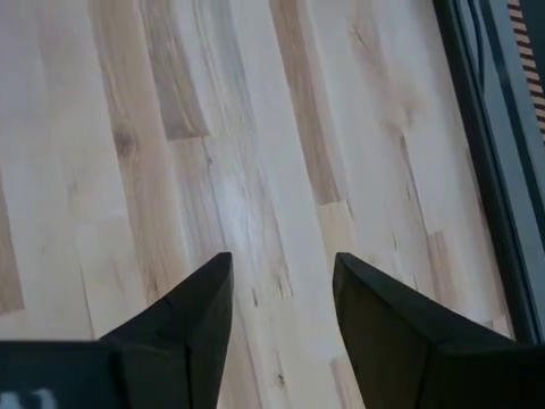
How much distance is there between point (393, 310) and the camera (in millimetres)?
71

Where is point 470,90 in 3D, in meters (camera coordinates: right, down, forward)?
(0.239, -0.138, 0.458)

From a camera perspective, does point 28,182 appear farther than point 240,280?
No

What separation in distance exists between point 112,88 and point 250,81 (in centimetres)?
12.9

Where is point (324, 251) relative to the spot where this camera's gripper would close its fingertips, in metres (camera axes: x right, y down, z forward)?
(0.047, 0.028, 0.260)

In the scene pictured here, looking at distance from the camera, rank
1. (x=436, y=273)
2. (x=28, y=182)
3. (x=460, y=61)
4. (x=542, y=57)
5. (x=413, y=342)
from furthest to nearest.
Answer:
1. (x=542, y=57)
2. (x=460, y=61)
3. (x=436, y=273)
4. (x=28, y=182)
5. (x=413, y=342)

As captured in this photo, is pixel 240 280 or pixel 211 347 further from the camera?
pixel 240 280

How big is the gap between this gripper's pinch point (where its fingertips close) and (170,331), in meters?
0.053

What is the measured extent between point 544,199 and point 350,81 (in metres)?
1.883

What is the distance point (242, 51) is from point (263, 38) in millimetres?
30

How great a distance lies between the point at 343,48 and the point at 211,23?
0.148 meters

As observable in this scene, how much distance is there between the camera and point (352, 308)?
3.56 inches

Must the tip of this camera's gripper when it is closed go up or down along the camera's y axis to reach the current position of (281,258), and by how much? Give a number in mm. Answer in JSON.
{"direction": "down", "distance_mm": 32}

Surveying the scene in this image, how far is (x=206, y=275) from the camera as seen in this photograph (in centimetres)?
8.7

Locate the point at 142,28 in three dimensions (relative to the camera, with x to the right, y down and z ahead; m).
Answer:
(-0.119, -0.160, 0.328)

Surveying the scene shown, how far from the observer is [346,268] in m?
0.095

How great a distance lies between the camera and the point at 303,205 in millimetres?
368

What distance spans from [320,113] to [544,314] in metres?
0.361

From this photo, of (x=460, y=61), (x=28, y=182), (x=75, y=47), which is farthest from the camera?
(x=460, y=61)

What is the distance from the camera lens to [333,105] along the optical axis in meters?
0.396

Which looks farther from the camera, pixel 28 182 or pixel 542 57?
pixel 542 57

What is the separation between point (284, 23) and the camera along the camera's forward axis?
0.386 m

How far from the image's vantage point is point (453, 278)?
0.428m

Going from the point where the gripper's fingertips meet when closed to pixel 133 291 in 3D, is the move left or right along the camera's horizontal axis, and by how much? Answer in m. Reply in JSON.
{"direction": "left", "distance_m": 0.119}

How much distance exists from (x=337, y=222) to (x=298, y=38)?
0.197 metres

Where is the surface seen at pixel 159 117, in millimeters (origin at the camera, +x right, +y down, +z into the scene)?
(-101, -78, 324)

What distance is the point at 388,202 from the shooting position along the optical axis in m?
0.407
